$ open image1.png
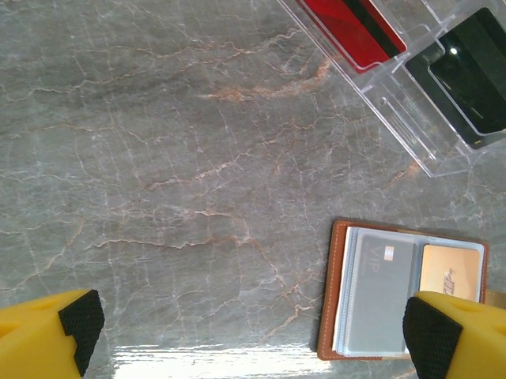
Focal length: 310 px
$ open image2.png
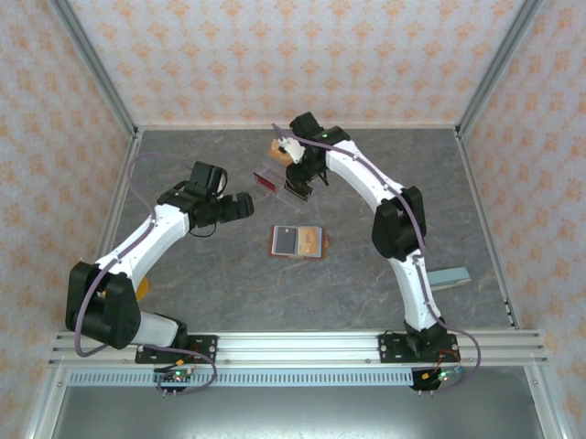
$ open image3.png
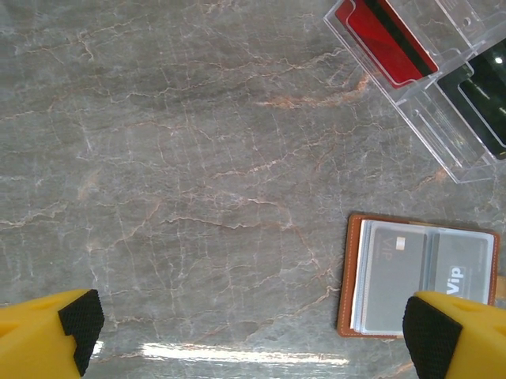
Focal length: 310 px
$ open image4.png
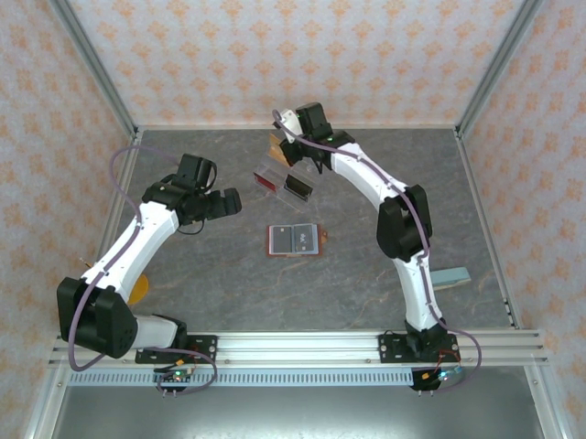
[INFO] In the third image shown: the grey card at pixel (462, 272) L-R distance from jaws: Right by 19.0 centimetres
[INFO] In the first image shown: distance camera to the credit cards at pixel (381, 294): 23.7 centimetres
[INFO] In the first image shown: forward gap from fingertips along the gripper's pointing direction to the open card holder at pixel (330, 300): 10.3 centimetres
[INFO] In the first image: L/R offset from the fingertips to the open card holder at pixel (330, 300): Right by 5.8 centimetres
